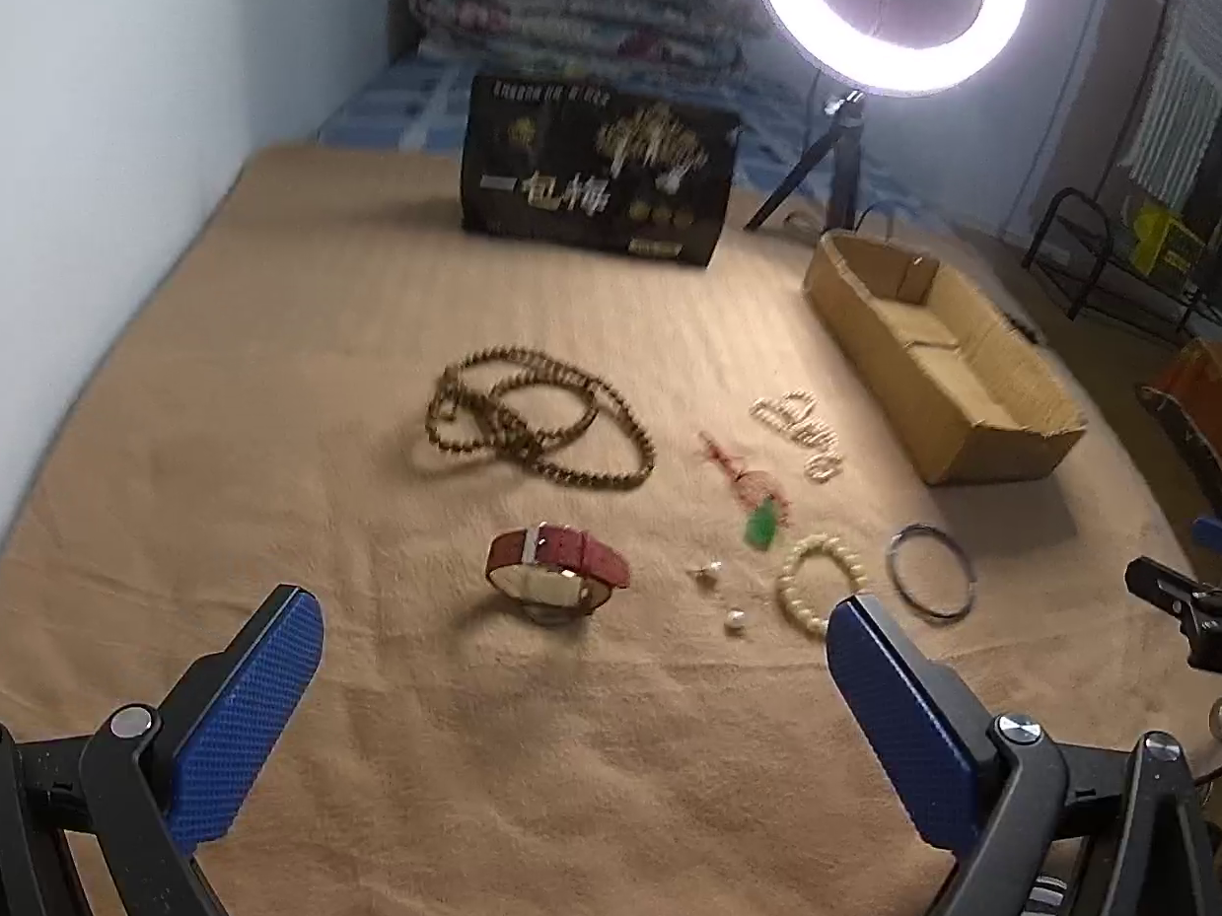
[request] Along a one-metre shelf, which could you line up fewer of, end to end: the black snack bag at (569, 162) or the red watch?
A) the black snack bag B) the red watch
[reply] A)
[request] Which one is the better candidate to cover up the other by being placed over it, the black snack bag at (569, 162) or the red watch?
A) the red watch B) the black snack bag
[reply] B)
